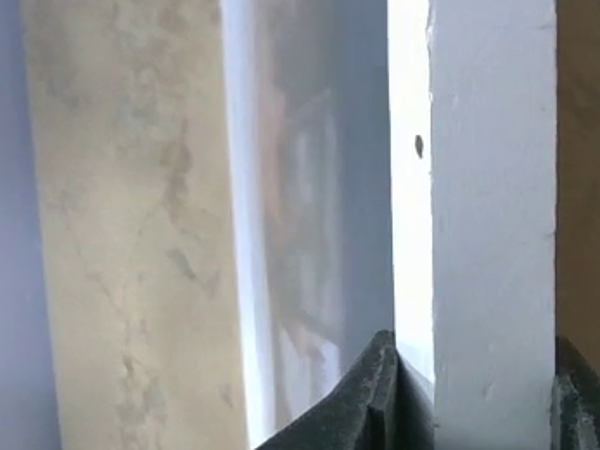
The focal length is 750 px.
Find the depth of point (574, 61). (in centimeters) Its depth is about 25.9 centimeters.
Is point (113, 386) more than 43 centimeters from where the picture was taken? Yes
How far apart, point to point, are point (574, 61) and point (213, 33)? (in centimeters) My estimate is 26.2 centimeters.
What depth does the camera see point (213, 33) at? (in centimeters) That's 47.2 centimeters.
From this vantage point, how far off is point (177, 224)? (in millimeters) 535 millimeters from the camera.
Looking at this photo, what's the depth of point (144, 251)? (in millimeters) It's roughly 586 millimeters from the lens.
